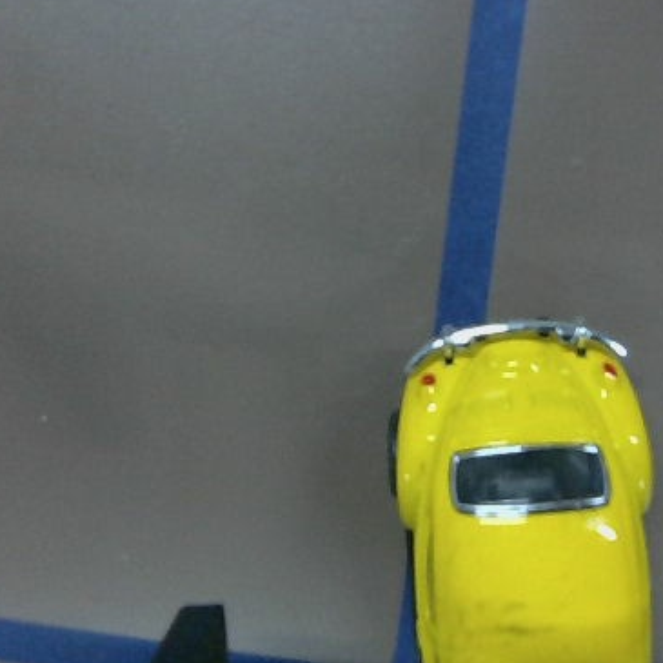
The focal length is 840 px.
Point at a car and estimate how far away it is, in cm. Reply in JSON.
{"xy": [518, 445], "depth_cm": 14.3}
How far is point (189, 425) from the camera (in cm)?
17.9
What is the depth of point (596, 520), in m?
0.138
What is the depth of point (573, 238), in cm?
17.0
